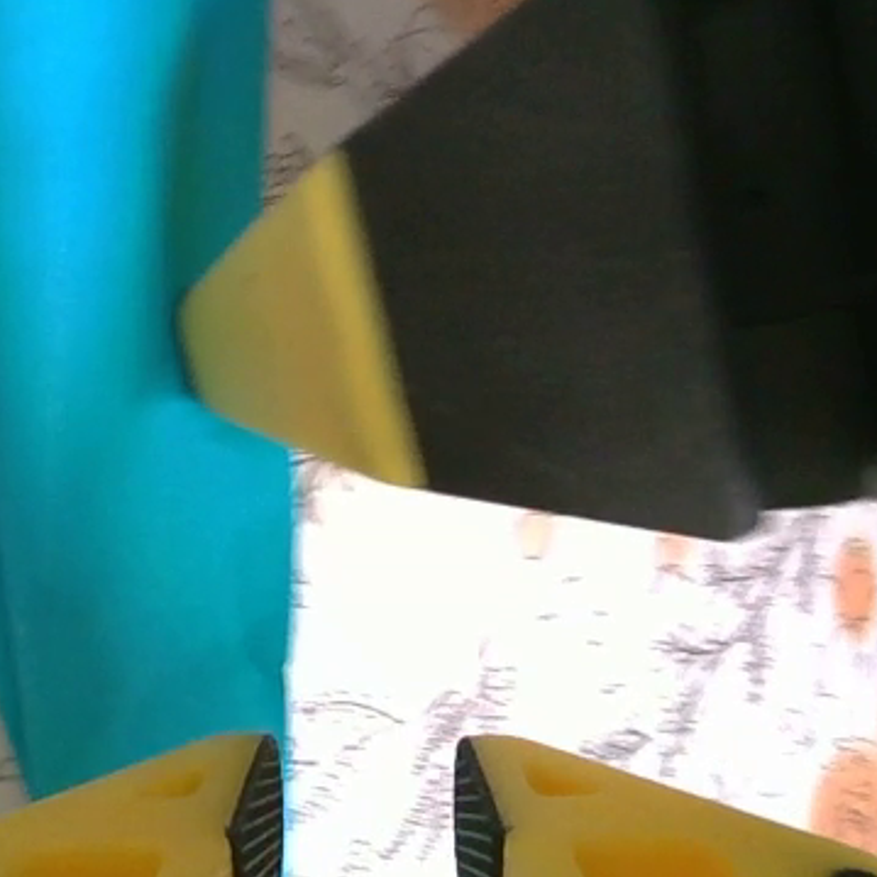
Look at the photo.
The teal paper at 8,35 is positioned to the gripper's left.
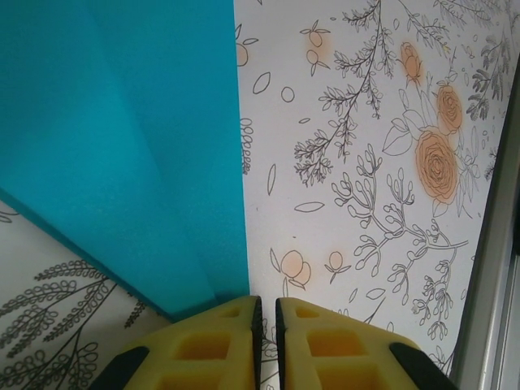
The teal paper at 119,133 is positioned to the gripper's left.
